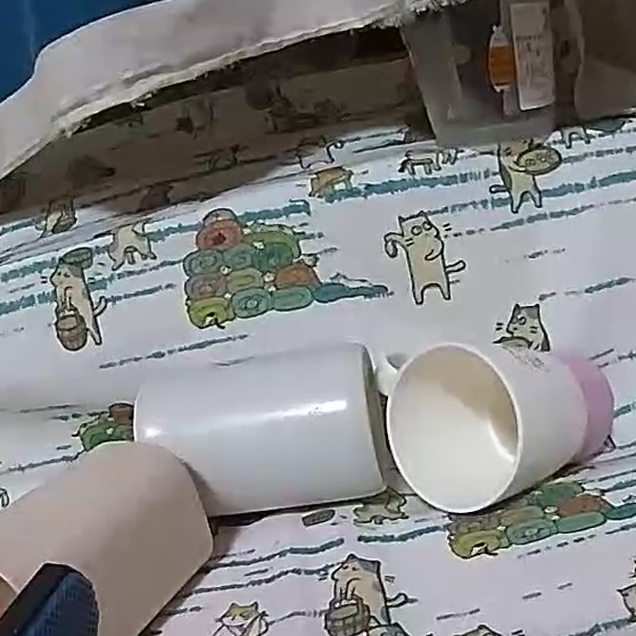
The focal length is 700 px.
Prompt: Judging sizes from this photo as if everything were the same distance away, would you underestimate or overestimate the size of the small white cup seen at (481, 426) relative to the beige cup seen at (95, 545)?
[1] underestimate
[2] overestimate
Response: [1] underestimate

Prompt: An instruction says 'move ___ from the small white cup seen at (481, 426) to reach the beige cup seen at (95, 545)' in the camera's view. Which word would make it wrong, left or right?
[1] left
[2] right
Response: [2] right

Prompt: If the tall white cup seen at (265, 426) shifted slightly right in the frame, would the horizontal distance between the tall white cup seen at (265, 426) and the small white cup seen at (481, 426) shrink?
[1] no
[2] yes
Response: [2] yes

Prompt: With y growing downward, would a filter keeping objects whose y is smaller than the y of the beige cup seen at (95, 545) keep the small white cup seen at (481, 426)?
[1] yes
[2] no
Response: [1] yes

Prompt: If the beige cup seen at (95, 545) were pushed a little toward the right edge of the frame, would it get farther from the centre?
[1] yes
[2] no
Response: [2] no

